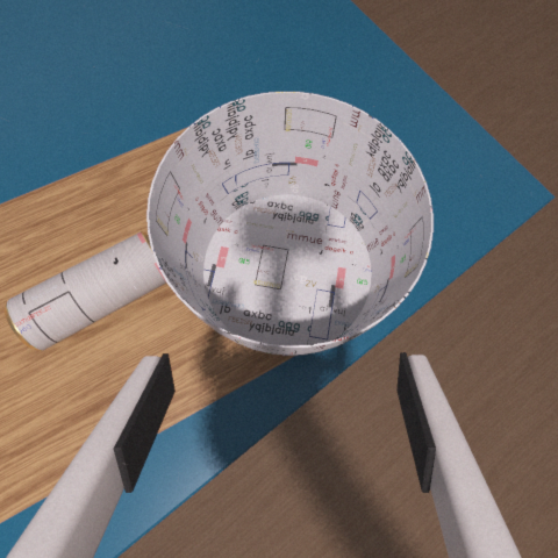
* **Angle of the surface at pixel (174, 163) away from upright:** 4 degrees
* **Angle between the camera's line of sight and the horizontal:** 71 degrees
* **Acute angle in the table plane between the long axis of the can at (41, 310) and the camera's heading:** 57 degrees
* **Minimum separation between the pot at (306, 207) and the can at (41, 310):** 1.9 centimeters
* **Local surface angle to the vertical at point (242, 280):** 90 degrees
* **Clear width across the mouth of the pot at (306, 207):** 20.9 centimeters
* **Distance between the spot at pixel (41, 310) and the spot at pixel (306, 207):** 26.6 centimeters
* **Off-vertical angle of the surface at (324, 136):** 7 degrees
